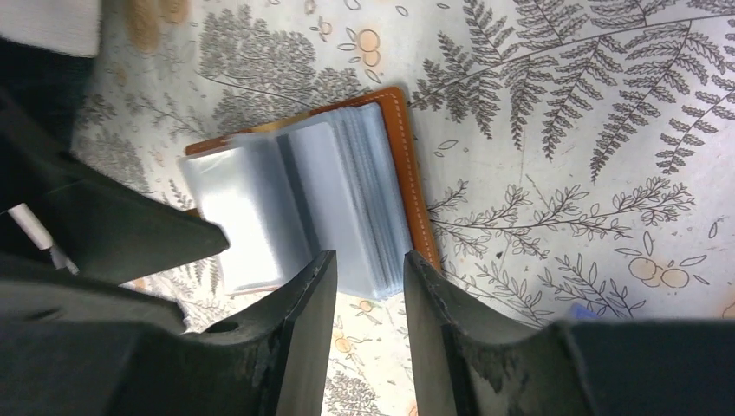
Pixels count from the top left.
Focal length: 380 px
Check which of the spot at column 640, row 116 and the spot at column 464, row 62 is farther from the camera. Reply in plain English.
The spot at column 464, row 62 is deeper.

Need depth of the spot at column 607, row 181 from the camera. Use centimeters. Reply in plain English.
That's 14 centimeters.

I need to know: is the spot at column 562, row 176 over 6.2 centimeters from the camera?
yes

Please report the distance between the lens and the spot at column 492, row 322. Use centimeters. Reply in plain English.
The depth is 8 centimeters.

Under 77 centimeters from the camera, the spot at column 191, row 274?
yes

Depth to the spot at column 536, row 150, please. Use centimeters. Reply in plain English.
15 centimeters or so.

